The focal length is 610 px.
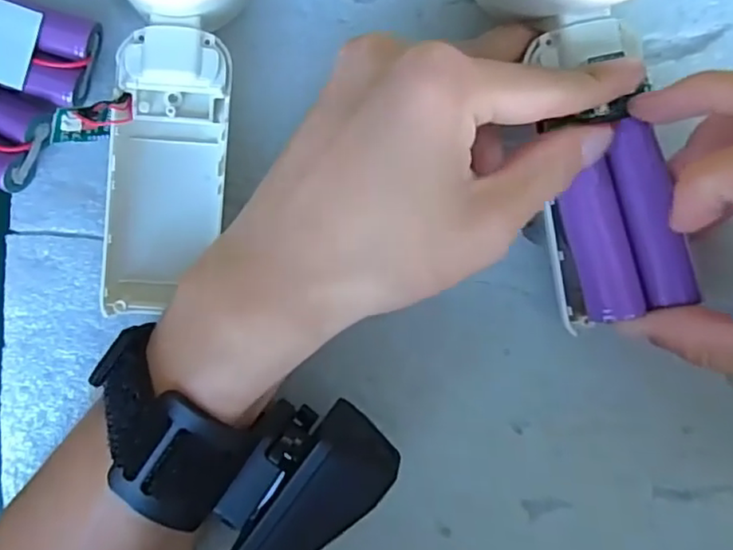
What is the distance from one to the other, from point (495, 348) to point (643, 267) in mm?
58

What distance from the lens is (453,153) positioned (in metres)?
0.172

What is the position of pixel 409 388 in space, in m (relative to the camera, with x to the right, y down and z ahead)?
(0.014, 0.042, 0.244)

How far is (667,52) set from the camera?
0.249 meters

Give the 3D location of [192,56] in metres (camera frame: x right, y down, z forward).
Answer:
(-0.062, -0.078, 0.202)

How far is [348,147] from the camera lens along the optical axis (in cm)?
17.4

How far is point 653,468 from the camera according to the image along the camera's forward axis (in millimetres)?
251

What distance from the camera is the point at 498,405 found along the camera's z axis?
25.0 cm

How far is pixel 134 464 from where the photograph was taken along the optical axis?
174 millimetres

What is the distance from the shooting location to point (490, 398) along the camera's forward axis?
24.9cm

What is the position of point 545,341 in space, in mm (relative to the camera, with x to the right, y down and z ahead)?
(64, 23, 248)

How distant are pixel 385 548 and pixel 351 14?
20.6 cm

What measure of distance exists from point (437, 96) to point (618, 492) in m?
0.165

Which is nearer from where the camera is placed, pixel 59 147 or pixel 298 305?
pixel 298 305

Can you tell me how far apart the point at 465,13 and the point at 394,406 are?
0.505 feet

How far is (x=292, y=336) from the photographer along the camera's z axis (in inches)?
6.99

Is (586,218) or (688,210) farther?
(586,218)

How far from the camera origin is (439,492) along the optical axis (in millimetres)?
247

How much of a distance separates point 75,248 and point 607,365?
0.683 ft

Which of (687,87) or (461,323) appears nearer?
(687,87)

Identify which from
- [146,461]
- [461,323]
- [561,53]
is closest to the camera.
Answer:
[146,461]

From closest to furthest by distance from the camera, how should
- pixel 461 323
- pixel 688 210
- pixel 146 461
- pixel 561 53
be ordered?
pixel 146 461, pixel 688 210, pixel 561 53, pixel 461 323
